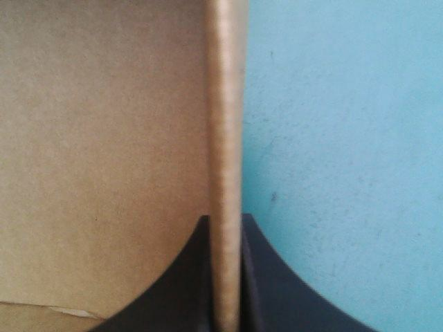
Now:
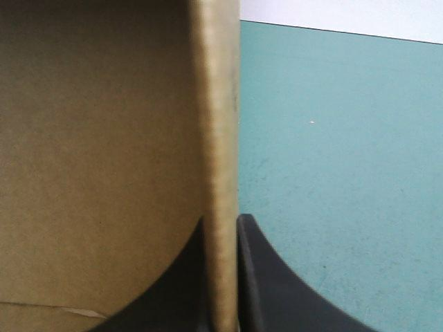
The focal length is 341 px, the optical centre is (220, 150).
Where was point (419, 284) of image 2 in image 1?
[265, 141]
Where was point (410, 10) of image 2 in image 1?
out of view
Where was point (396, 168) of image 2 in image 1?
[271, 32]
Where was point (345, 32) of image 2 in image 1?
out of view
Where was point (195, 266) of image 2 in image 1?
on the gripper
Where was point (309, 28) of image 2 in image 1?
out of view
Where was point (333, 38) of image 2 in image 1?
out of view
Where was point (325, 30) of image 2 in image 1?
out of view
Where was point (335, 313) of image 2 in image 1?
on the gripper
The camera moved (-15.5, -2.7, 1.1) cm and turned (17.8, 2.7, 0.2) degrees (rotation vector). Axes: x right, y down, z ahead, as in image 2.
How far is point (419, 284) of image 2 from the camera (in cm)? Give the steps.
In image 1: (265, 141)
Lens distortion: small
Corrected for the turn = (265, 141) rotated by (-17.8, -2.7, -0.2) degrees = (250, 249)
Shift in x = 250 - 419 = -169 px
Pixels from centre = 250 - 220 = 30 px
Depth = (focal length * move right - pixels from centre * move ahead) / shift = (341 * (-15.5) - 30 * 1.1) / (-169) = (-5285.5 - 33) / (-169) = -5318.5 / (-169) = 31.5 cm
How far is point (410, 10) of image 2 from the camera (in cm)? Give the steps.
In image 1: out of view, so can't triangulate
Estimated depth ≈ 48.3 cm
